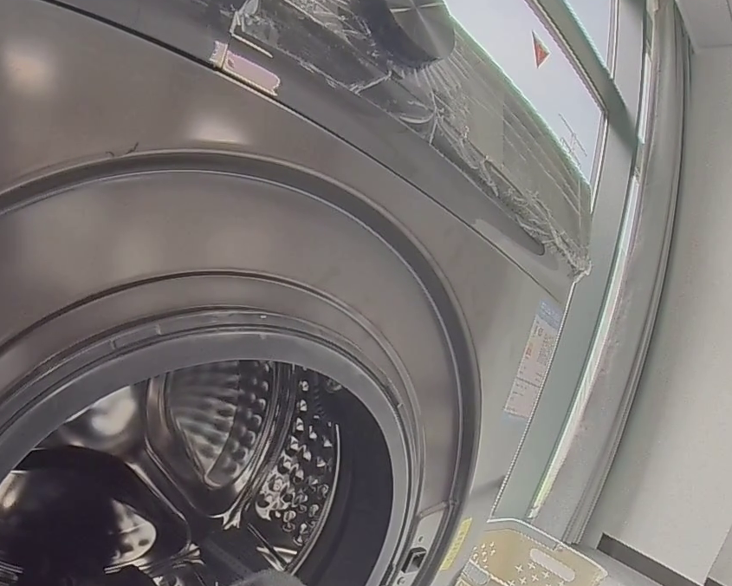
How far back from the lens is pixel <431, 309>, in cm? ~29.1 centimeters
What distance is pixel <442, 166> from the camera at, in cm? ~26.5 centimeters
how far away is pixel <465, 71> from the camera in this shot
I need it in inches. ~11.0 inches
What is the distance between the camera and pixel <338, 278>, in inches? ~9.5 inches
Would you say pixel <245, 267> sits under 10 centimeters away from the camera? No
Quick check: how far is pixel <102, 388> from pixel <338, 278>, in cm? ~13.1 centimeters
